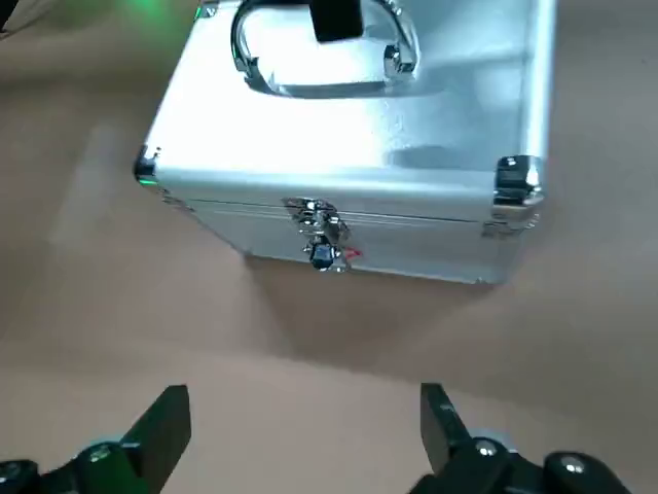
> are the fingers sitting to the left of the kit? Reply YES or NO.
YES.
> If the camera-carrying gripper advances 10 cm, do the fingertips travel past the point even with the kit? Reply YES or NO.
YES.
> Is the latch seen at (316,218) more than 5 cm from the gripper's fingertips in a straight line? Reply YES or NO.
YES.
> Hey, in this wrist-cam shot, is the latch down or up from the kit?
Down.
